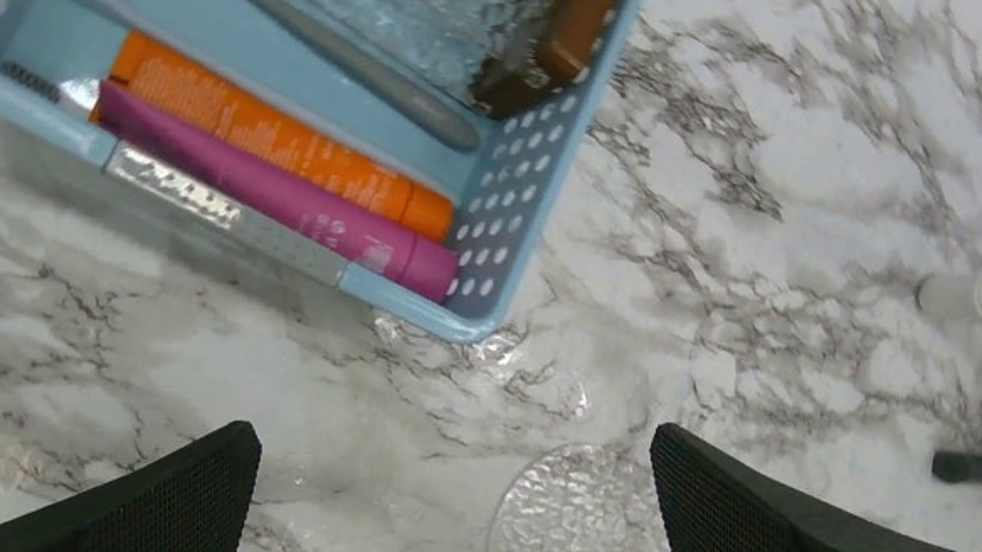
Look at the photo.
hand lateral shift for the pink toothpaste tube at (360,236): 4.3 centimeters to the left
the pink toothpaste tube depth estimate: 27.0 centimeters
